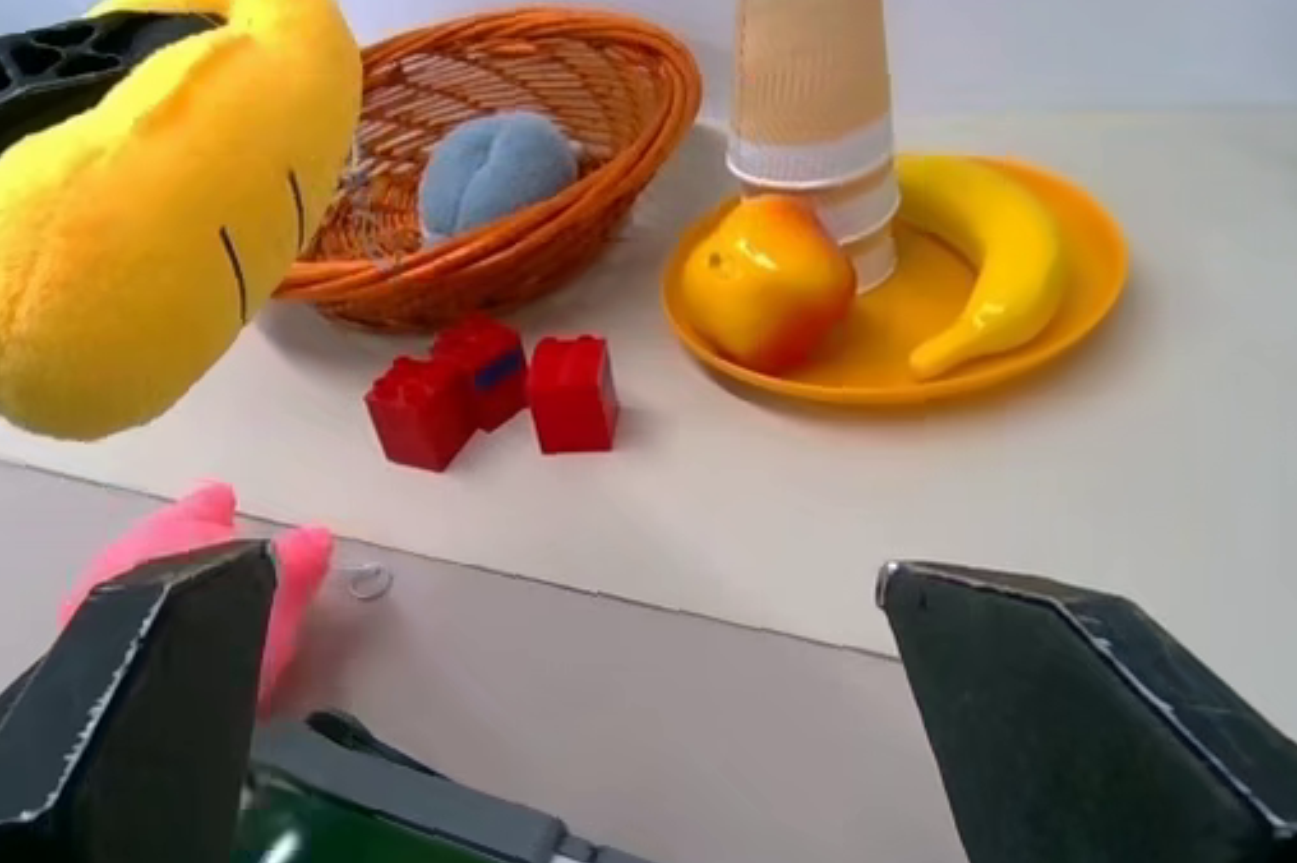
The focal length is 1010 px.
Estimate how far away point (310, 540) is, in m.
0.36
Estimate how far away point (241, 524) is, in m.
0.44
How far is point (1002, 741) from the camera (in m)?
0.08
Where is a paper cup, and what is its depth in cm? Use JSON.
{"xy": [813, 62], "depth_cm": 38.9}
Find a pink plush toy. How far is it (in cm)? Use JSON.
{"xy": [200, 522], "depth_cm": 37.3}
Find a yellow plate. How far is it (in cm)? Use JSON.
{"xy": [859, 368], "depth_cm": 41.2}
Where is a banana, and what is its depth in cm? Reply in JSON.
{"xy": [961, 202], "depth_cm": 43.3}
